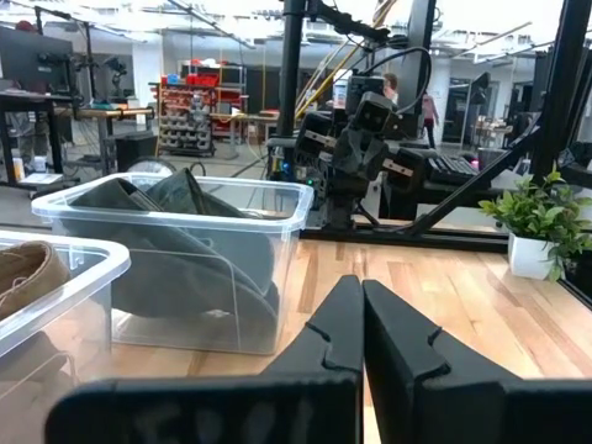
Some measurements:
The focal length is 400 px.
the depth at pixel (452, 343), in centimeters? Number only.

6.7

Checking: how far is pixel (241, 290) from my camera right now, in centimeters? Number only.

39.8

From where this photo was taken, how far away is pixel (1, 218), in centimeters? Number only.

259.7

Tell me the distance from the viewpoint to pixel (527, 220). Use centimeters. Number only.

58.0

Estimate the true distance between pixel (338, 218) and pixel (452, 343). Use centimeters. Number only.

61.5

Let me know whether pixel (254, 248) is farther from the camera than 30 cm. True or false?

true

